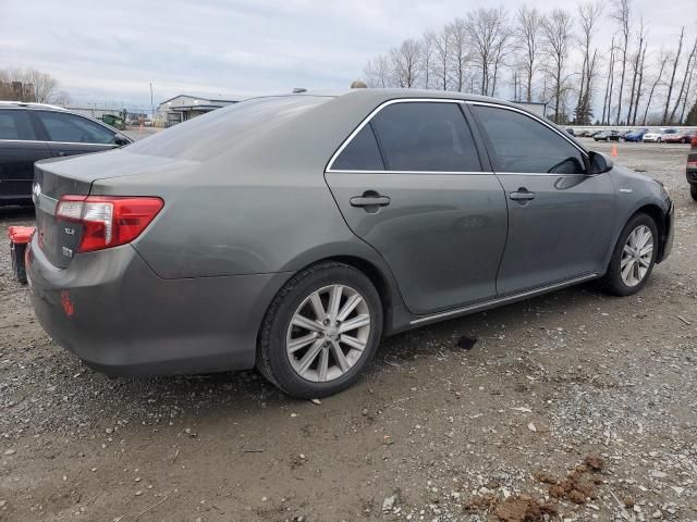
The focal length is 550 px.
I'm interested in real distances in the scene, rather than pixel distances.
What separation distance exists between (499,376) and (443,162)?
1282 millimetres

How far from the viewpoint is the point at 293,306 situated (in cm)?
260

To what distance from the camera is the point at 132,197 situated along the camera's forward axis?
225cm

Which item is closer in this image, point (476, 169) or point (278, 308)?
point (278, 308)

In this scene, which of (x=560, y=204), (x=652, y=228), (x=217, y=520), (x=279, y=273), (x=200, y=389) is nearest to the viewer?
(x=217, y=520)

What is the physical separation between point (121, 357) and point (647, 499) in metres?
2.21

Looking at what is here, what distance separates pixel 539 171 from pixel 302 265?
2021 mm

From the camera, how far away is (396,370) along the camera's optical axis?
3.23 m

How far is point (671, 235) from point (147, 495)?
4.63 metres

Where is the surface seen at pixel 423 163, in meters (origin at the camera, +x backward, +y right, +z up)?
(-3.10, 0.42, 0.55)

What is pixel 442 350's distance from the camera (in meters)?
3.49

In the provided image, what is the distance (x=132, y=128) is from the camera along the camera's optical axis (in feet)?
195

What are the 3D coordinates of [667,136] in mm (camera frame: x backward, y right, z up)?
(-49156, 28516, 11163)

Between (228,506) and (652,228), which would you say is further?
(652,228)

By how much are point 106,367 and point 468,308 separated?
2.06m

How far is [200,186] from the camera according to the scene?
2357mm

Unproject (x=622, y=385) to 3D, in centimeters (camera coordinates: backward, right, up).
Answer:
(-307, 153, -70)

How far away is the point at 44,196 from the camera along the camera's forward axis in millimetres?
2666

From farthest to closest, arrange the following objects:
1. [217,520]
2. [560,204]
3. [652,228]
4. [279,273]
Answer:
[652,228] > [560,204] > [279,273] > [217,520]

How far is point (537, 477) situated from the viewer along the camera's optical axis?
7.50 ft

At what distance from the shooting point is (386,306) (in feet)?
9.95

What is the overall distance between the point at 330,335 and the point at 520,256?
1.50m

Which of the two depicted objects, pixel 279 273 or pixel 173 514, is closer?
pixel 173 514
